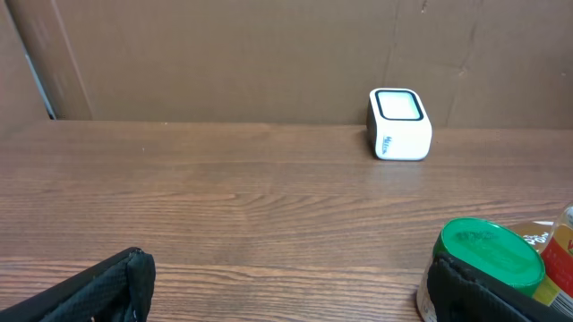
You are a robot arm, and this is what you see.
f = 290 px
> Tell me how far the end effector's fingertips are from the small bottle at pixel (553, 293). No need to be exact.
approx 23 centimeters
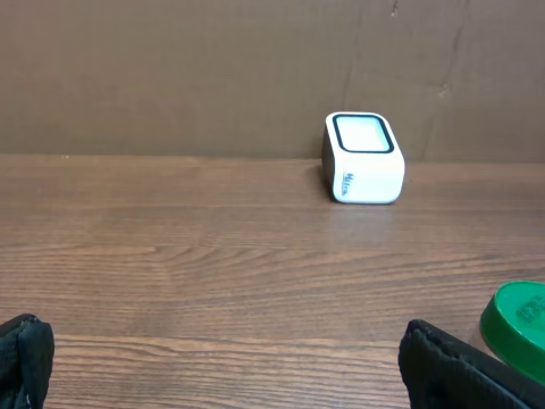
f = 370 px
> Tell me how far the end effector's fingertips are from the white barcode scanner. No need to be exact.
approx 43 centimeters
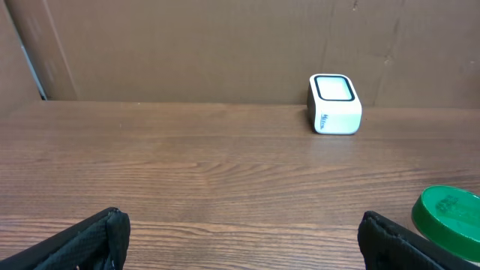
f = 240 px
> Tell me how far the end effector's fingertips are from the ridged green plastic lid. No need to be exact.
approx 22 centimeters
